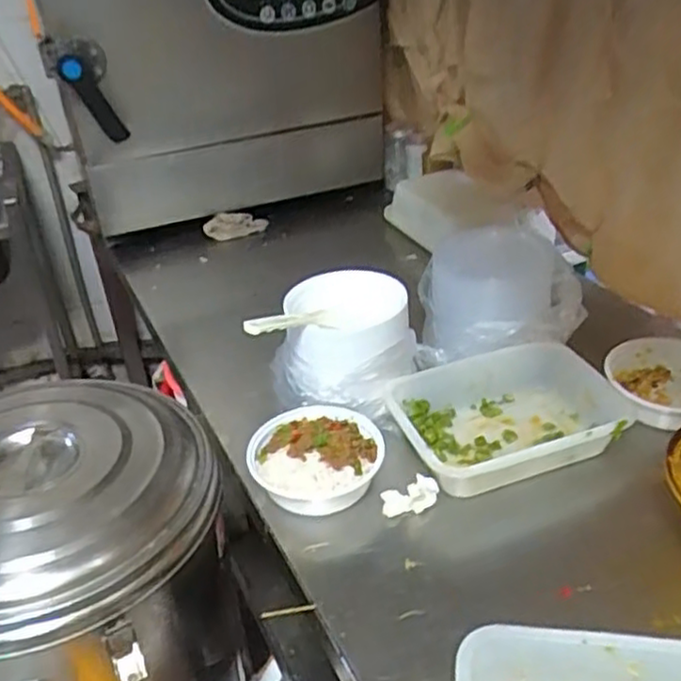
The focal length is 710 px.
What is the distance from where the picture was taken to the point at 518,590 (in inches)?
29.36

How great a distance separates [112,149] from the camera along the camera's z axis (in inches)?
64.88

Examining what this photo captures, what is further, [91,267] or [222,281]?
[91,267]

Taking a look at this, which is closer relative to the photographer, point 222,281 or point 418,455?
point 418,455

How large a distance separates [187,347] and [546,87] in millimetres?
915

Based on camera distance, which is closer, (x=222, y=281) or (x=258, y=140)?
(x=222, y=281)

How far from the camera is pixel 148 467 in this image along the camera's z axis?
0.84 m

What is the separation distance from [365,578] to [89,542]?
29.9 cm

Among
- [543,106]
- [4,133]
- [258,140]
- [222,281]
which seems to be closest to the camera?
[543,106]

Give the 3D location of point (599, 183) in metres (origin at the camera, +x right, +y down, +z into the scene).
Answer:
(0.429, -0.259, 1.175)

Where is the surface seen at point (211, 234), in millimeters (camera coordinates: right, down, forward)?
(-284, -232, 1559)

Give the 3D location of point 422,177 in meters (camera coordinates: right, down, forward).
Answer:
(0.183, -0.363, 1.580)

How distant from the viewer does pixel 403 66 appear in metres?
1.62

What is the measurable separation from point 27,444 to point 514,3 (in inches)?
39.64

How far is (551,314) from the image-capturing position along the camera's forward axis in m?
1.04

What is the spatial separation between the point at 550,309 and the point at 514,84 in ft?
1.64

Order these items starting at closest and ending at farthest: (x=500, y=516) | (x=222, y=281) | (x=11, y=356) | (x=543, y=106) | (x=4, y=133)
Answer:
1. (x=500, y=516)
2. (x=543, y=106)
3. (x=222, y=281)
4. (x=4, y=133)
5. (x=11, y=356)

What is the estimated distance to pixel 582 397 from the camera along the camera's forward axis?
996 mm

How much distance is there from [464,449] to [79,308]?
1646 millimetres

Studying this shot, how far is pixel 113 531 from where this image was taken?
0.78m

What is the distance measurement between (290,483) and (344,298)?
27.5cm

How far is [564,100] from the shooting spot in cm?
120.9

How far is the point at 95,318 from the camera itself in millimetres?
2262
